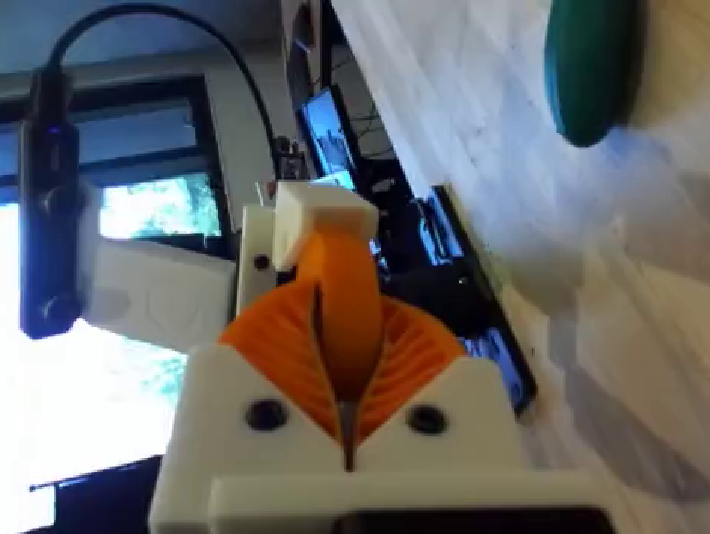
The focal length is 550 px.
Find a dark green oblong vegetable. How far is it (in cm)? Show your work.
Position in the image: (592, 50)
Endpoints: (546, 73), (636, 73)
Size in pixels = 636 - 546 = 90 px
Actual size: about 3.8 cm
Depth = focal length * actual size / size in pixels = 550 * 3.8 / 90 = 23.2 cm
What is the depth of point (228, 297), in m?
0.30
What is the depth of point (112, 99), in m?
3.17
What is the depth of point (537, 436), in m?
0.40
